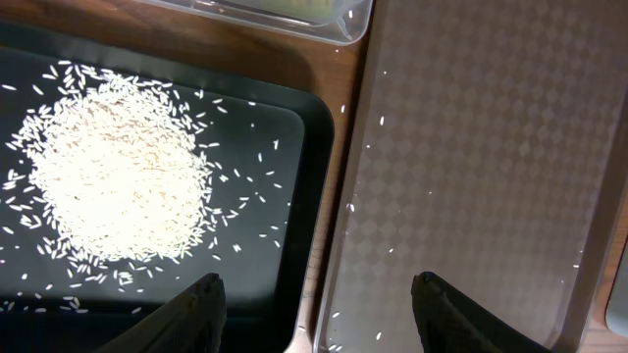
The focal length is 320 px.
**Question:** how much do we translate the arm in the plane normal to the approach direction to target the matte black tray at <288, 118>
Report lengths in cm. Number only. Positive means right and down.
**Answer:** (-2.0, -0.8)

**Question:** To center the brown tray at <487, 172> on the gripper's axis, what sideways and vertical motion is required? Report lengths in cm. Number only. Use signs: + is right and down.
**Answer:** (15.5, 5.0)

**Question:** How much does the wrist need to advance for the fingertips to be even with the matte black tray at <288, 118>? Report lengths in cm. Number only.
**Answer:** 15.8

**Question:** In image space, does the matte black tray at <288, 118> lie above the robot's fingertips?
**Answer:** yes

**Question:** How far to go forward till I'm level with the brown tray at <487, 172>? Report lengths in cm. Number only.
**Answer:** 19.0

